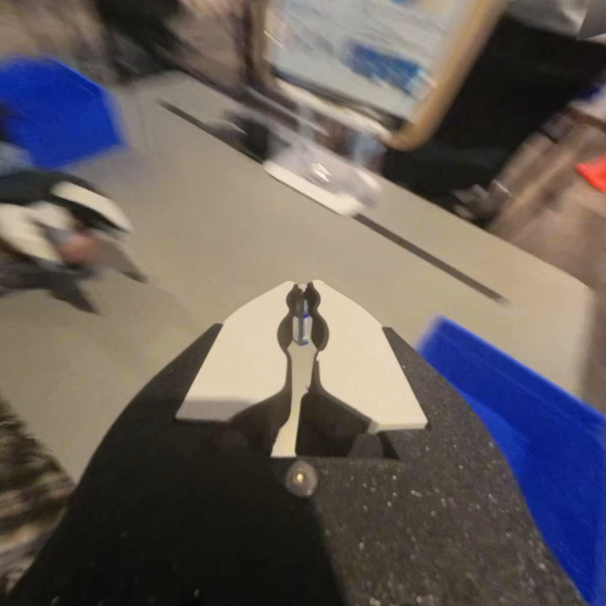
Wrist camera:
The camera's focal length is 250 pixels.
Input: I want to know how far the blue bin seen at 524,426 is from the camera.
(a) 341 mm (b) 631 mm (c) 1167 mm
Output: a
Input: Taking depth into account, what's the distance between the grey table seen at 212,229 and the small silvery bolt seen at 303,329?
(a) 846 mm (b) 1764 mm (c) 405 mm (d) 194 mm
Output: c
Input: Camera-to-small silvery bolt seen at 303,329 range?
(a) 80 mm (b) 153 mm (c) 291 mm (d) 553 mm
Output: b
Input: Distance from camera to the surface at 381,287: does it exceed 700 mm?
(a) No (b) Yes
Output: a
Input: Depth estimate for the surface at 389,66, please.
(a) 155 mm (b) 377 mm (c) 99 mm (d) 241 mm
Output: b
Input: The grey table seen at 212,229 — depth?
(a) 912 mm (b) 485 mm (c) 1717 mm (d) 3231 mm
Output: b
Input: Find the depth of the surface at 214,16.
(a) 5054 mm (b) 3570 mm (c) 7155 mm
Output: b
